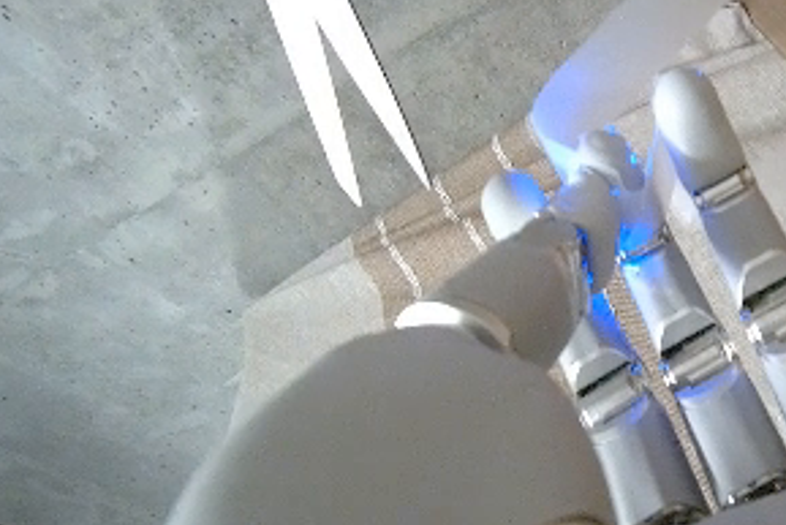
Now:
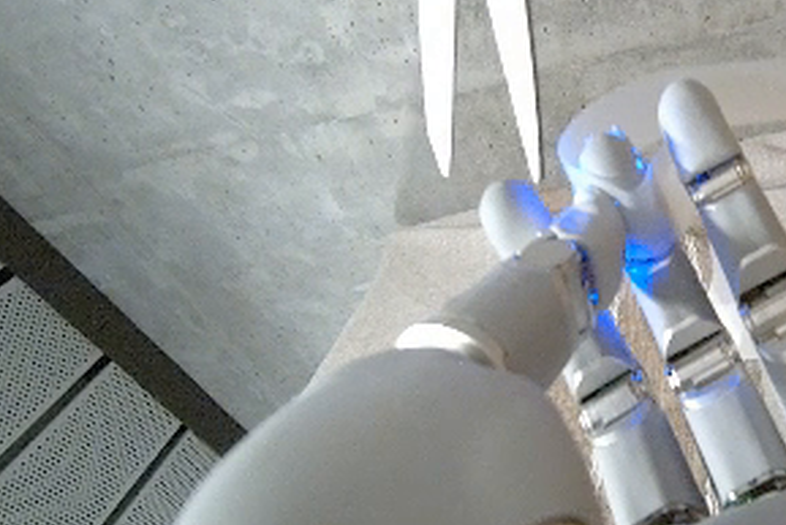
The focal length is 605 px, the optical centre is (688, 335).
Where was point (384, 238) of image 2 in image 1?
[240, 318]
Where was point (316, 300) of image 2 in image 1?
[190, 412]
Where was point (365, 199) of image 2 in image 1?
[203, 286]
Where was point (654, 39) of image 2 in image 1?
[446, 15]
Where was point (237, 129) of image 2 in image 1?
[24, 264]
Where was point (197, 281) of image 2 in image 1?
[43, 446]
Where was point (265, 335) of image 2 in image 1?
[146, 472]
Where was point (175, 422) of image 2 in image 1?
out of view
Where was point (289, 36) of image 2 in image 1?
[44, 141]
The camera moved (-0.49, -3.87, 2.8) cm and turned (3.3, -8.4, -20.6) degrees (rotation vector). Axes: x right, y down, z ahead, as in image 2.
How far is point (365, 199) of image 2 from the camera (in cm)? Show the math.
Same point in image 1: (203, 286)
Lens distortion: small, but non-square pixels can throw off triangulation
Depth ≈ 100.9 cm
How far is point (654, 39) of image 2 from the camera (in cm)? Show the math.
Same point in image 1: (446, 15)
Lens distortion: small, but non-square pixels can throw off triangulation
Depth ≈ 83.2 cm
